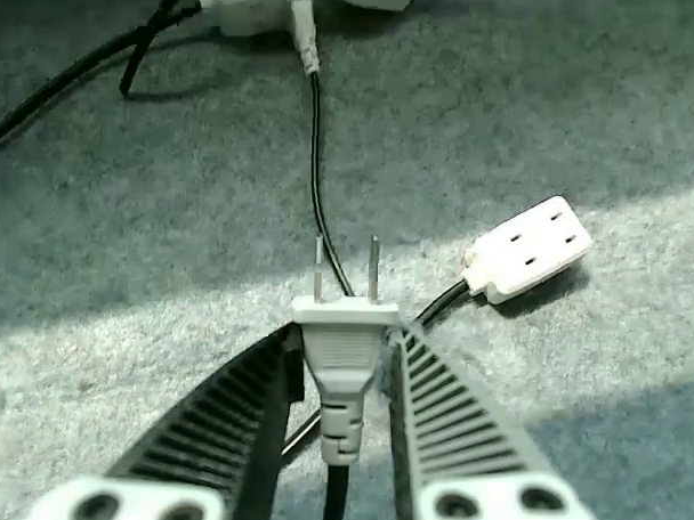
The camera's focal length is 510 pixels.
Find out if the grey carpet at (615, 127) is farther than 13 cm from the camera yes
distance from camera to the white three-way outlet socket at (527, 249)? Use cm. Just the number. 23.0
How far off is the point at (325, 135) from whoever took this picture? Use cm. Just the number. 25.9
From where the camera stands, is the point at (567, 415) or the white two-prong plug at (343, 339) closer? white two-prong plug at (343, 339)
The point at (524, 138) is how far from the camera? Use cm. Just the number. 27.3
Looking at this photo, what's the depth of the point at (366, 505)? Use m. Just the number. 0.200
